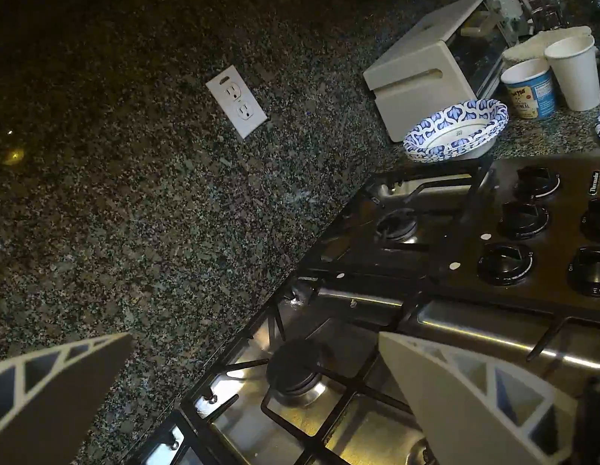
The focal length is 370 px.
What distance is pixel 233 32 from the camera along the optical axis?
2.030ft

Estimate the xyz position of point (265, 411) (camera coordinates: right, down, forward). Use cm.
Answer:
(-3.7, 21.1, 41.5)

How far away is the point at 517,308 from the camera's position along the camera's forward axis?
0.366m

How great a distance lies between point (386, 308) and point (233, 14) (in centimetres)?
55.4

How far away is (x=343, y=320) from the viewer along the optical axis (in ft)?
1.595

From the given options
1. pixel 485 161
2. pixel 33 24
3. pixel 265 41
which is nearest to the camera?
pixel 33 24

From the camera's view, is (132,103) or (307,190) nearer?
(132,103)

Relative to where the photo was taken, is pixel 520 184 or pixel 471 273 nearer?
pixel 471 273

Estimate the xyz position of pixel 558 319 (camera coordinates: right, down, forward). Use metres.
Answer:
(0.243, 0.080, 0.328)

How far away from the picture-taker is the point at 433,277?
46.4 centimetres

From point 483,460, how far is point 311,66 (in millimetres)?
769

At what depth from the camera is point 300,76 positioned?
717 mm

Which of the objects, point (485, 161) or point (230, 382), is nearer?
point (230, 382)

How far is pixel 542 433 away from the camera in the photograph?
65 millimetres

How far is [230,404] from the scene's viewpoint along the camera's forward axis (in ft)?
1.533

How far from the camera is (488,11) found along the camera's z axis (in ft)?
2.539

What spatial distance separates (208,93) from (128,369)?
46.3 centimetres

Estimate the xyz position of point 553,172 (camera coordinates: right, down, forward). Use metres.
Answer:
(0.343, -0.082, 0.480)

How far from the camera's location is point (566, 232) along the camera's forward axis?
0.411 m

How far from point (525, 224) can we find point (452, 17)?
23.20 inches

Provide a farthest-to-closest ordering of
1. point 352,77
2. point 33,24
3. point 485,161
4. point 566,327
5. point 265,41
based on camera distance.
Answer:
1. point 352,77
2. point 265,41
3. point 485,161
4. point 33,24
5. point 566,327

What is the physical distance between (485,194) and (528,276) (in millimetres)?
186

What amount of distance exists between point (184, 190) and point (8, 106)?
273 millimetres
